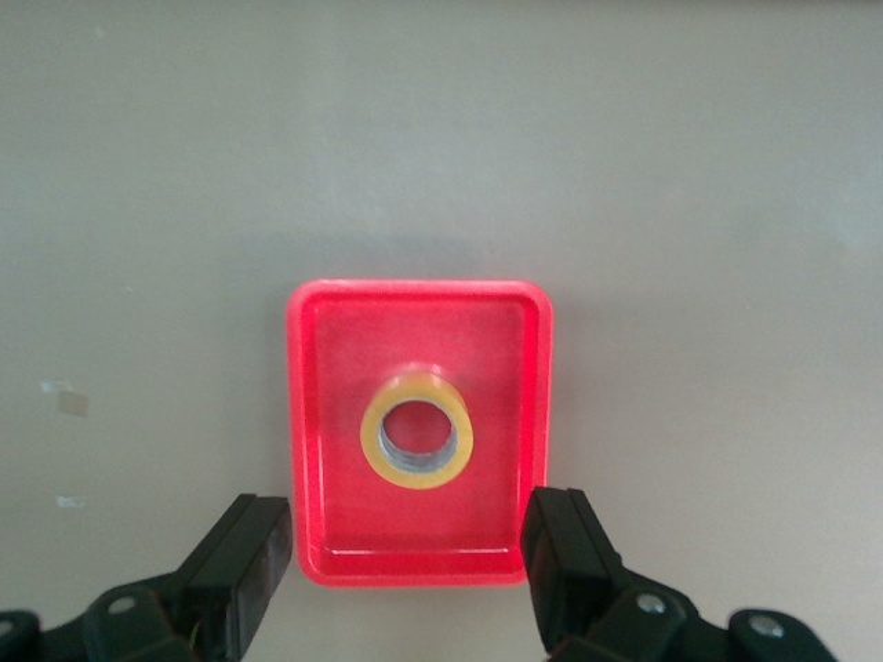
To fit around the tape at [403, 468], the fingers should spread 4 in.
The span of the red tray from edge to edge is 10 in.
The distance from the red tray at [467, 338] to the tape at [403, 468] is 6 in.
